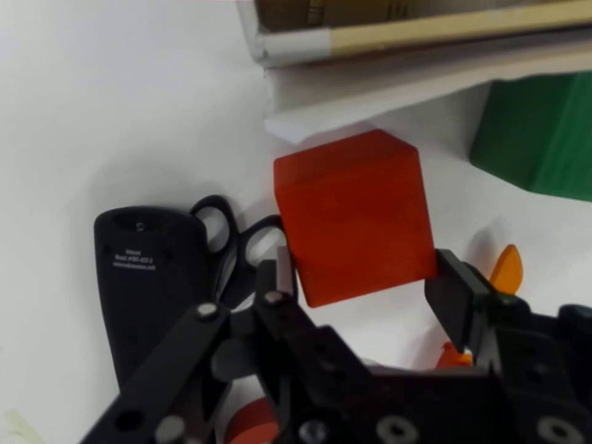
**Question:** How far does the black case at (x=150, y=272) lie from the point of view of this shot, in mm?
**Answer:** about 171 mm

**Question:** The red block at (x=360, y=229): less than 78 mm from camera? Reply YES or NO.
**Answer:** NO

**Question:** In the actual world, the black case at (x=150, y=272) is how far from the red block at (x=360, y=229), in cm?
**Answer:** about 9 cm

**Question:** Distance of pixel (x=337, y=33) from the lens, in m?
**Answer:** about 0.08 m

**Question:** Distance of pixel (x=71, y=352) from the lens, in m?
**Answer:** about 0.22 m

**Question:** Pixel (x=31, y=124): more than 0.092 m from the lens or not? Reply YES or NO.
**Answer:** YES

